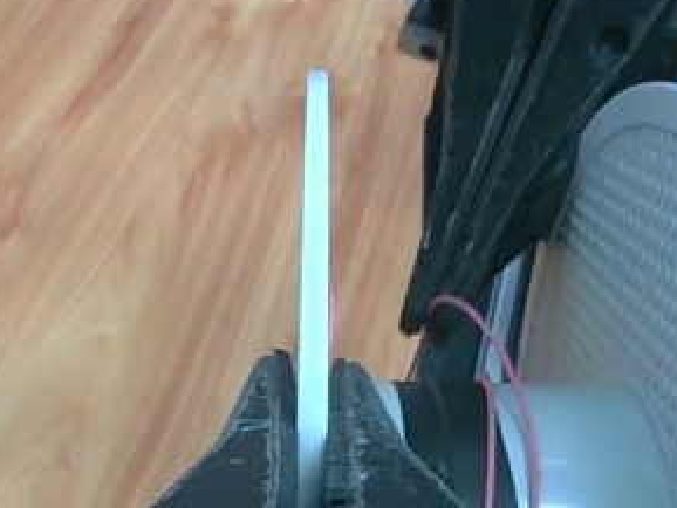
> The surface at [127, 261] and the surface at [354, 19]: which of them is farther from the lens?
the surface at [354, 19]
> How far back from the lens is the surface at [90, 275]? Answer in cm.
57.7 centimeters
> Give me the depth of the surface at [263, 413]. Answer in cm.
11.5 centimeters
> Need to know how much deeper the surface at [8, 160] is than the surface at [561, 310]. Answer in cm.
38.1 centimeters
